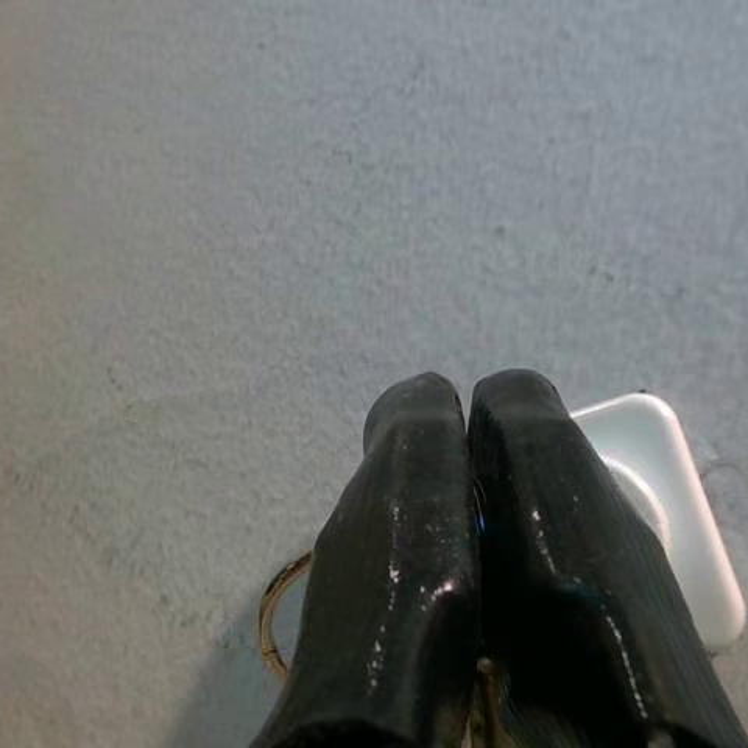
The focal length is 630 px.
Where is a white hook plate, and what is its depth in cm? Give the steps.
Location: (669, 515)
Edges: (615, 400), (745, 625)
Size in the image = √((745 − 615)² + (625 − 400)²) = 260 px
True size ≈ 4.1 cm
Depth = focal length × true size / size in the image = 630 × 4.1 / 260 = 9.9 cm
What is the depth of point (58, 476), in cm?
19.4
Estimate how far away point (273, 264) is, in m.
0.166
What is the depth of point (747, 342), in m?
0.109
